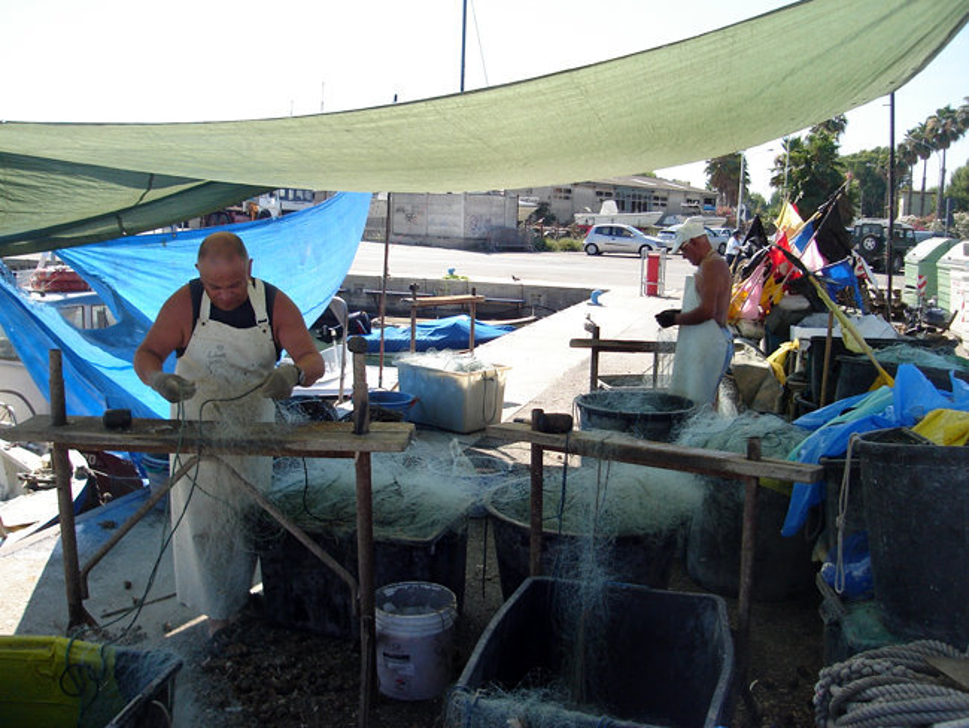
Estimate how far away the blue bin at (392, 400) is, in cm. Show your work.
Endpoints: (368, 396), (415, 404)
Actual size ≈ 38.6 cm
Size in pixels = √((415 − 368)² + (404 − 396)²) = 48 px
Focal length ≈ 790 px
Depth = focal length × actual size ÷ size in pixels = 790 × 38.6 ÷ 48 = 635.3 cm
